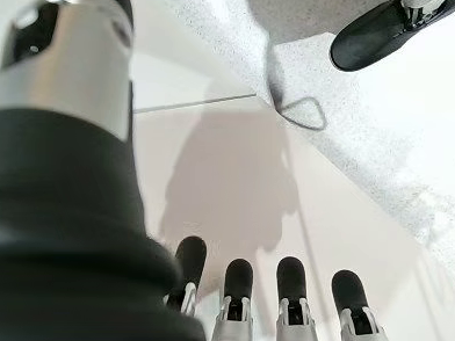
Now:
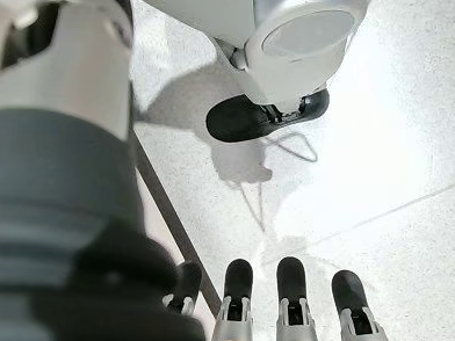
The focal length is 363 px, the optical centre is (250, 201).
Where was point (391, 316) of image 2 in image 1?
out of view
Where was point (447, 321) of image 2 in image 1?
out of view
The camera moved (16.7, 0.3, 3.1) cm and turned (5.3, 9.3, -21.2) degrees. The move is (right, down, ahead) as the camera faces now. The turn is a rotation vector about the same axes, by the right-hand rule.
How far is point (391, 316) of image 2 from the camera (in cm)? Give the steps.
Match in image 1: out of view, so can't triangulate
Estimated depth ≈ 57.1 cm
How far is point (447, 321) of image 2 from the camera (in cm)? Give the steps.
Match in image 1: out of view, so can't triangulate
Estimated depth ≈ 55.9 cm
